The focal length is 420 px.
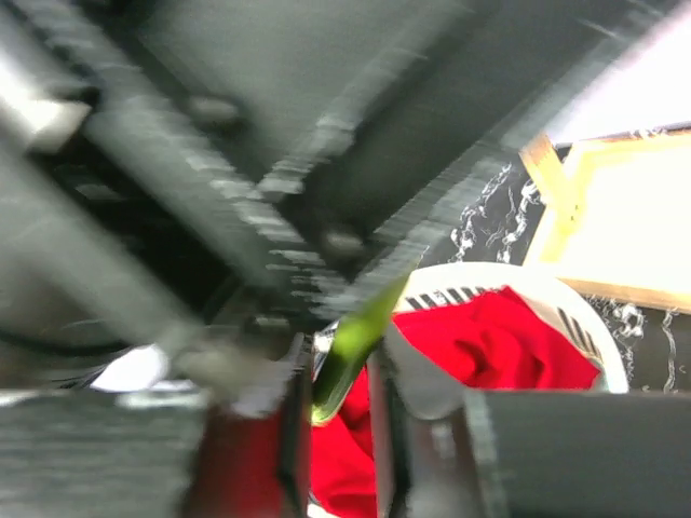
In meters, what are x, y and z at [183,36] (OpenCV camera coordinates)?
(-0.025, -0.033, 0.061)

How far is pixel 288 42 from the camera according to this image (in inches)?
2.41

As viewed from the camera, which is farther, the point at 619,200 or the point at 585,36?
the point at 619,200

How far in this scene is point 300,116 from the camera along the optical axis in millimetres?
64

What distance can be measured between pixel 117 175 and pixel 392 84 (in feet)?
0.139

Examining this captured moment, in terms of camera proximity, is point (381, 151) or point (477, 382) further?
point (477, 382)

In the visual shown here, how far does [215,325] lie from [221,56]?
0.040 m

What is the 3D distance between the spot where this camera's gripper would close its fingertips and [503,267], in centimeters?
40.3

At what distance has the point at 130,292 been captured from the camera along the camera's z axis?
0.060 metres

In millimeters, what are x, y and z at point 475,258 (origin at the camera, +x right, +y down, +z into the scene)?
(223, -9, 750)

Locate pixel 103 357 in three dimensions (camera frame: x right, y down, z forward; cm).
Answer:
(-5.6, 2.2, 9.6)

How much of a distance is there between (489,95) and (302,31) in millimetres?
29

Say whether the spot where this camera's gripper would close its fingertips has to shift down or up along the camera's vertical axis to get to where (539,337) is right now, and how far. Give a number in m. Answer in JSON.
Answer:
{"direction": "down", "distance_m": 0.052}

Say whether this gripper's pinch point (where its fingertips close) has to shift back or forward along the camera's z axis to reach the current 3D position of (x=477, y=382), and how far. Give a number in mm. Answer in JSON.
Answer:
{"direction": "forward", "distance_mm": 266}

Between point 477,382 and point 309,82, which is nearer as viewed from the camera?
point 309,82

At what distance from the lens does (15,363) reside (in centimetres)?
8.5

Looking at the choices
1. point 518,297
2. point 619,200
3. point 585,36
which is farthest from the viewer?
point 619,200

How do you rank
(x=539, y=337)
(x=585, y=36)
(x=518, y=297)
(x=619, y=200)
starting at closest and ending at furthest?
1. (x=585, y=36)
2. (x=539, y=337)
3. (x=518, y=297)
4. (x=619, y=200)

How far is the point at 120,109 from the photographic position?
0.183 ft

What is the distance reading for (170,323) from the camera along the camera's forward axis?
0.199ft

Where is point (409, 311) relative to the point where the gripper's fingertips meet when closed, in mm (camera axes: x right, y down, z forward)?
(91, 52, 483)

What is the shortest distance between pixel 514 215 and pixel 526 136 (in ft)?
2.400

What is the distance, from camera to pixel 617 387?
0.354 m

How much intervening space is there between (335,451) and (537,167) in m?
0.437

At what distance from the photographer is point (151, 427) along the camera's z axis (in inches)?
1.34

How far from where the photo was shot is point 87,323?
8.4 centimetres

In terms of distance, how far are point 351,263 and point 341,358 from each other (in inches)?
1.99
